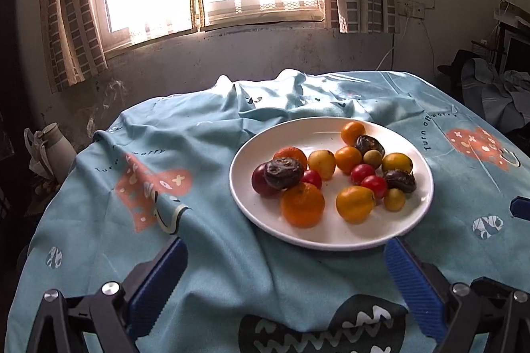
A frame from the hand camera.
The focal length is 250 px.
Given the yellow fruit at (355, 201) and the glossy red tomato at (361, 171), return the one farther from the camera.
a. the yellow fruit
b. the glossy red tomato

b

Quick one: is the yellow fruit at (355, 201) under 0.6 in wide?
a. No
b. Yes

a

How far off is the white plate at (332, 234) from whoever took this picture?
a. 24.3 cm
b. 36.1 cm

a

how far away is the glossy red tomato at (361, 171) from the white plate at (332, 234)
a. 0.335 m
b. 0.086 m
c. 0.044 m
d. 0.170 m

b

